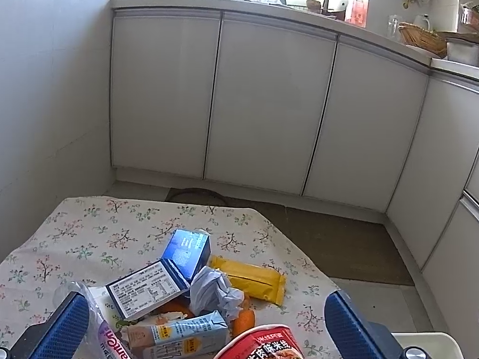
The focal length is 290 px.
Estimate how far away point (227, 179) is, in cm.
114.1
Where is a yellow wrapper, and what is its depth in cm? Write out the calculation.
Location: (259, 282)
Opposite edges: (210, 266), (284, 290)
Span in the image = √((284 - 210)² + (290 - 266)²) = 78 px
Physical span ≈ 12.6 cm
Depth = focal length × physical span / span in the image = 290 × 12.6 / 78 = 46.8 cm
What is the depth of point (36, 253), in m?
0.46
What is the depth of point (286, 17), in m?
0.77
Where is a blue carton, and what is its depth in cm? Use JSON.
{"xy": [188, 250], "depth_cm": 45.3}
